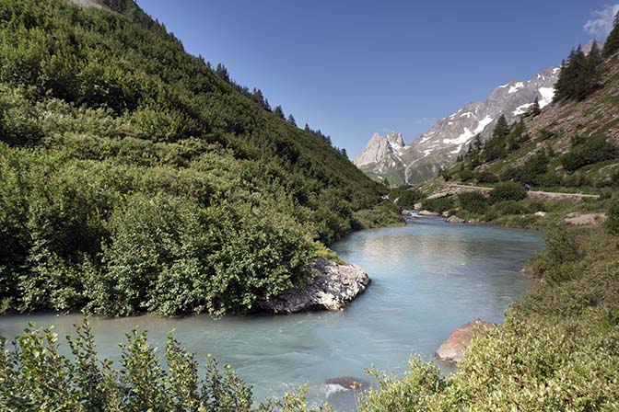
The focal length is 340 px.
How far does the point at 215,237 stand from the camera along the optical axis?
52.1 feet

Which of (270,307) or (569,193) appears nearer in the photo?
(270,307)

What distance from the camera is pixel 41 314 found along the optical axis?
14219 mm

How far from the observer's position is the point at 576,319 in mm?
11328

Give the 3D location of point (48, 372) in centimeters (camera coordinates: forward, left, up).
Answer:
(495, 384, -246)

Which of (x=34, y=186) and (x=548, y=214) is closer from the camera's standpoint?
(x=34, y=186)

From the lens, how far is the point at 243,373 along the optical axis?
36.0 feet

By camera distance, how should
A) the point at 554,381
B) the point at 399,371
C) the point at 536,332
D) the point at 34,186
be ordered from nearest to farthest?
the point at 554,381
the point at 536,332
the point at 399,371
the point at 34,186

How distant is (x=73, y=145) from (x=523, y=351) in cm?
3007

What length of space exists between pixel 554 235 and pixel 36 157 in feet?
108

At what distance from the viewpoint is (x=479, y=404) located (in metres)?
5.27

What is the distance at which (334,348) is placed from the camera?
13.2m

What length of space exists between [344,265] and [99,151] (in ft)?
68.6

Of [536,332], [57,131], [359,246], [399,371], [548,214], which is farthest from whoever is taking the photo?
[548,214]

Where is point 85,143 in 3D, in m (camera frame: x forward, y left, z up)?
(26.20, 17.45, 4.84)

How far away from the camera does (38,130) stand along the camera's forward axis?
1008 inches

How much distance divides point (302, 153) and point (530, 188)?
53311 millimetres

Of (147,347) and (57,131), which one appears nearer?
(147,347)

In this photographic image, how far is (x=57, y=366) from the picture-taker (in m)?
4.96

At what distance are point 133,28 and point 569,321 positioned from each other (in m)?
72.3

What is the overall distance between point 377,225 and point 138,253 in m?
52.4

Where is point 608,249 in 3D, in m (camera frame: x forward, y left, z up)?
(18.89, -16.77, -2.45)

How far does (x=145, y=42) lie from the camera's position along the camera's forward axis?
2328 inches
